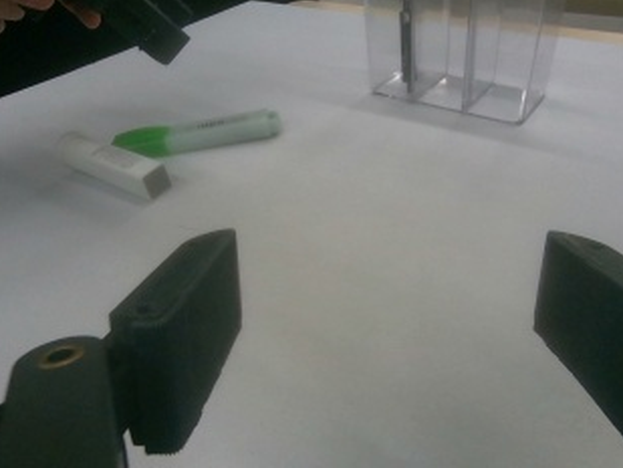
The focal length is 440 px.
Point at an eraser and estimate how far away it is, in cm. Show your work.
Pixel: (123, 170)
Edges: (107, 182), (119, 148)
Apparent size = sqrt((119 - 107)^2 + (182 - 148)^2) = 36 px
Actual size ≈ 2.4 cm
Depth = focal length * actual size / apparent size = 440 * 2.4 / 36 = 29.3 cm
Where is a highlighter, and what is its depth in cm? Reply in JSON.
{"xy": [255, 126], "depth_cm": 31.6}
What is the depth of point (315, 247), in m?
0.23
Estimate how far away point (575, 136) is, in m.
0.29
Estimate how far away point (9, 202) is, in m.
0.29
